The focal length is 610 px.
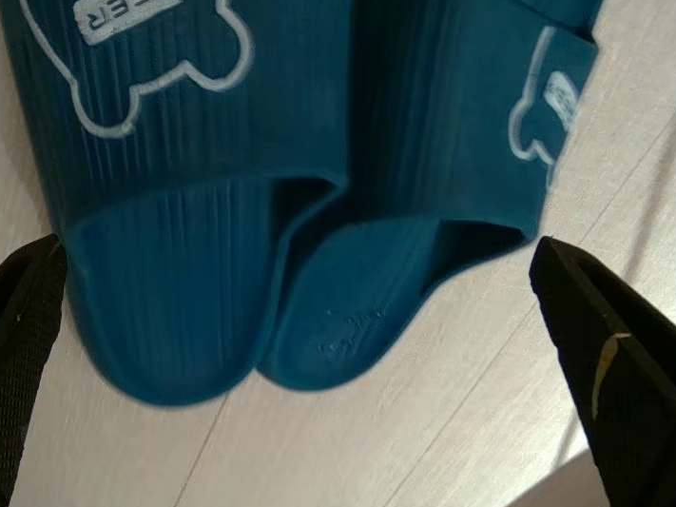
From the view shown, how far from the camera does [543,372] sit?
0.431 m

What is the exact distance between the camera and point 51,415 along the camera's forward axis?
0.273m

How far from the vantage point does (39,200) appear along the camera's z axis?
0.694ft

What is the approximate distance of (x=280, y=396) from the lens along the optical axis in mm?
335

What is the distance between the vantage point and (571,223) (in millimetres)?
346

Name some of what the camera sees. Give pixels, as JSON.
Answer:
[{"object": "shoes", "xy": [249, 173]}]
